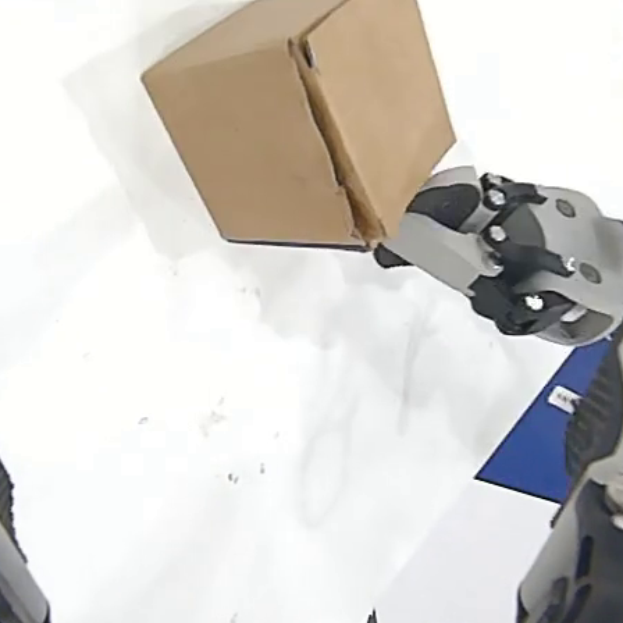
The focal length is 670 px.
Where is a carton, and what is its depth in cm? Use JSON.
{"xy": [301, 128], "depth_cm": 23.3}
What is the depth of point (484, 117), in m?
0.481
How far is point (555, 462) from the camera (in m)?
1.297
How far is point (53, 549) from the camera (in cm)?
25.6
